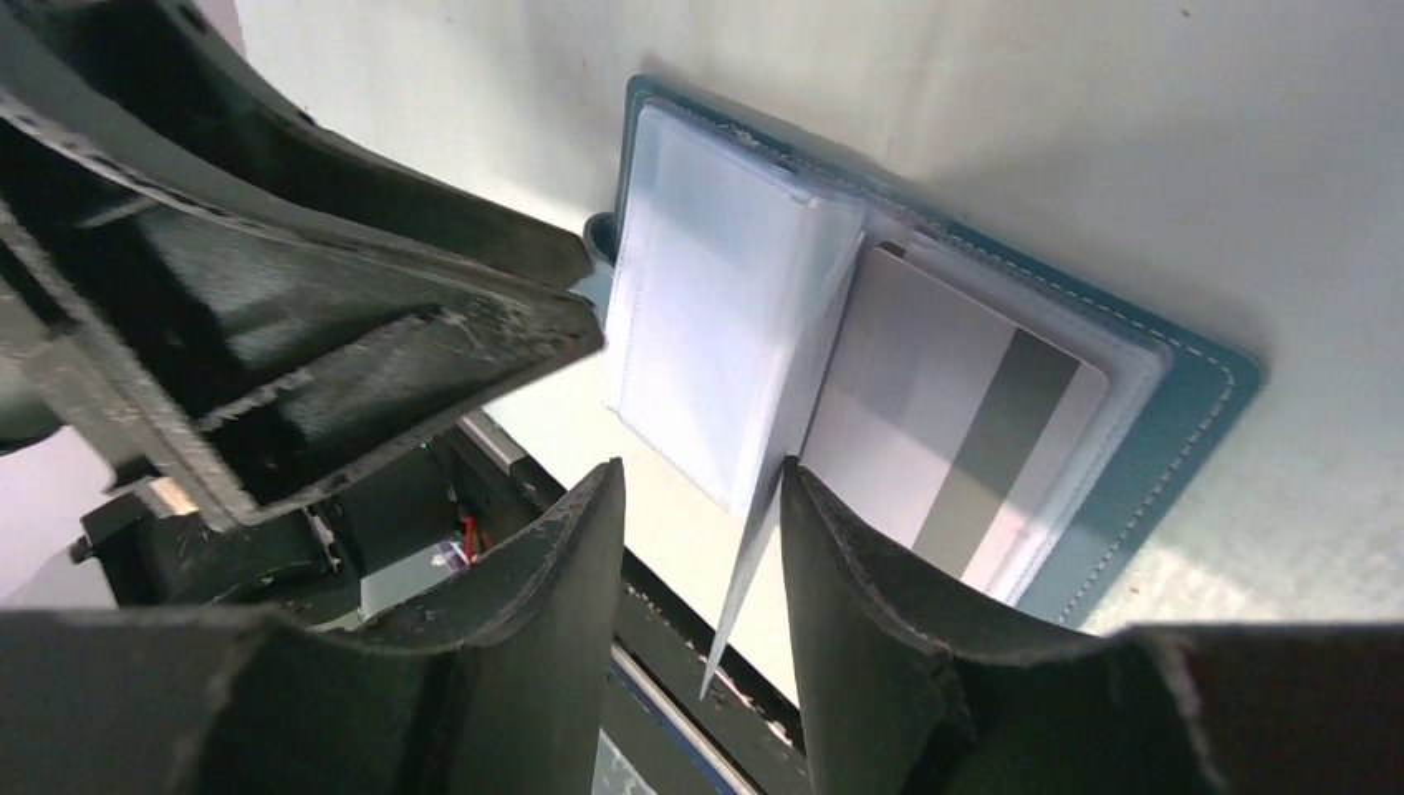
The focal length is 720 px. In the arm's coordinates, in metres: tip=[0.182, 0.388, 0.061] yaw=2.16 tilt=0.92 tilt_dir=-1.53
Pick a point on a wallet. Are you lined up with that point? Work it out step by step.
Wallet: at (835, 335)
Going straight down, the gripper lands at: (822, 418)
Gap right in the image ≈ 0.000 m
Gap up in the image ≈ 0.022 m
Image right, in the arm's axes = (cos(yaw), sin(yaw)) = (cos(2.16), sin(2.16)) = (-0.556, 0.831)
Image up, in the arm's axes = (-sin(yaw), cos(yaw)) = (-0.831, -0.556)
Move = gap right × image right + gap up × image up = 0.000 × (-0.556, 0.831) + 0.022 × (-0.831, -0.556) = (-0.018, -0.012) m
Goal = tip + move = (0.182, 0.388) + (-0.018, -0.012) = (0.164, 0.376) m
Length of the move = √((-0.018)² + (-0.012)²) = 0.022 m
Lined up (within 0.02 m)? 0.022 ≥ 0.02, so no
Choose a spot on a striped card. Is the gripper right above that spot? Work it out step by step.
Striped card: at (957, 401)
Going straight down, the gripper lands at: (822, 418)
Gap right in the image ≈ 0.032 m
Gap up in the image ≈ 0.016 m
Image right, in the arm's axes = (cos(yaw), sin(yaw)) = (cos(2.16), sin(2.16)) = (-0.556, 0.831)
Image up, in the arm's axes = (-sin(yaw), cos(yaw)) = (-0.831, -0.556)
Move = gap right × image right + gap up × image up = 0.032 × (-0.556, 0.831) + 0.016 × (-0.831, -0.556) = (-0.031, 0.018) m
Goal = tip + move = (0.182, 0.388) + (-0.031, 0.018) = (0.151, 0.406) m
Length of the move = √((-0.031)² + 0.018²) = 0.036 m
Lined up (within 0.02 m)? 0.036 ≥ 0.02, so no
